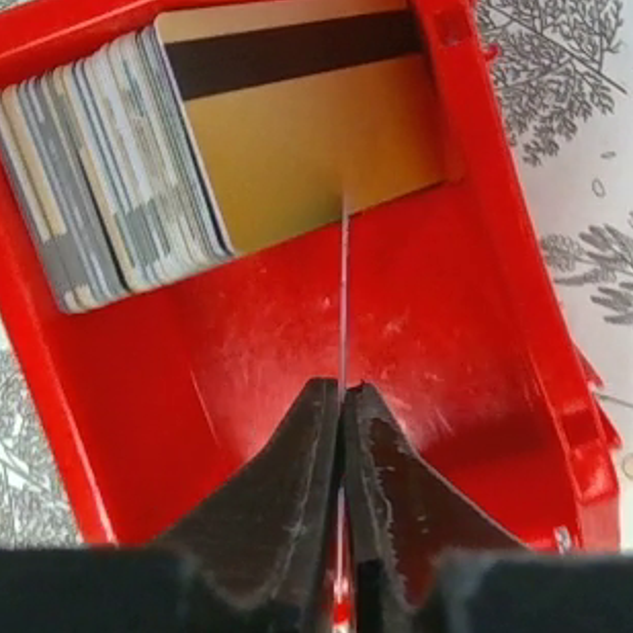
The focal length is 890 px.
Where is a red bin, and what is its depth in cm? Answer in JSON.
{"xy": [453, 322], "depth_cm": 26.6}
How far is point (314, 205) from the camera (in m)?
0.21
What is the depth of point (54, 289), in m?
0.20
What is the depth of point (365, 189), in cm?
21.9
